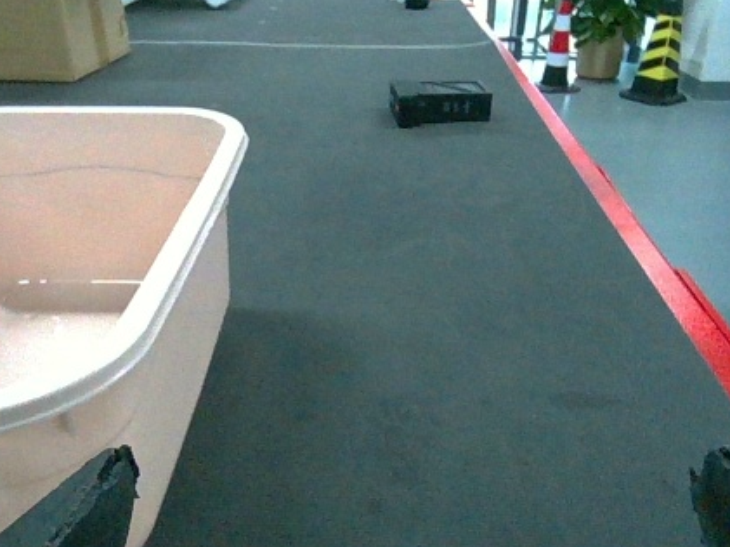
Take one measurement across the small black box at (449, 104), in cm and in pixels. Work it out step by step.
Actual size ≈ 14.4 cm
Opposite edges: (391, 104), (489, 104)
Apparent size = 489 − 391 = 98 px
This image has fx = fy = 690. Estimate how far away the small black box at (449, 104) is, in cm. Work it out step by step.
Distance from the camera = focal length × actual size ÷ apparent size = 690 × 14.4 ÷ 98 = 101.4 cm
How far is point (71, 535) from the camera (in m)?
0.083
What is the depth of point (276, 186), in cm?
79.2
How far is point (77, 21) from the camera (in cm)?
117.4
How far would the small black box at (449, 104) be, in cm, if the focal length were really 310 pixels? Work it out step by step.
Distance from the camera = focal length × actual size ÷ apparent size = 310 × 14.4 ÷ 98 = 45.6 cm
